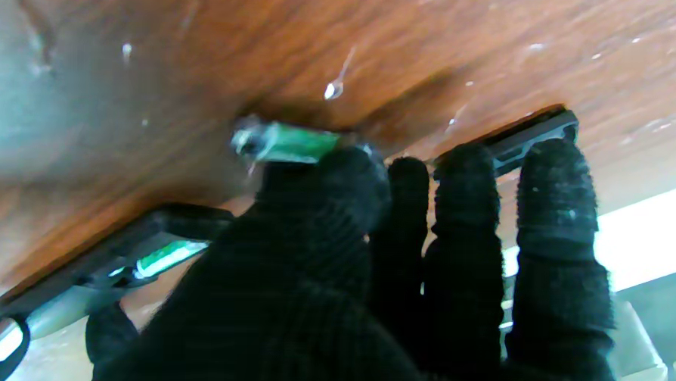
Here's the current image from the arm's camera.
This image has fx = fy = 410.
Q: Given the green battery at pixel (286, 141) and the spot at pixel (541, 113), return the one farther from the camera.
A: Between the spot at pixel (541, 113) and the green battery at pixel (286, 141), the one that lies farther from the camera is the spot at pixel (541, 113).
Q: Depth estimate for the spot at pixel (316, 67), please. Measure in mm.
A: The distance between the lens and the spot at pixel (316, 67) is 98 mm.
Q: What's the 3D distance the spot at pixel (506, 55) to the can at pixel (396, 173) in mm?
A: I can't tell, because I don't see any can.
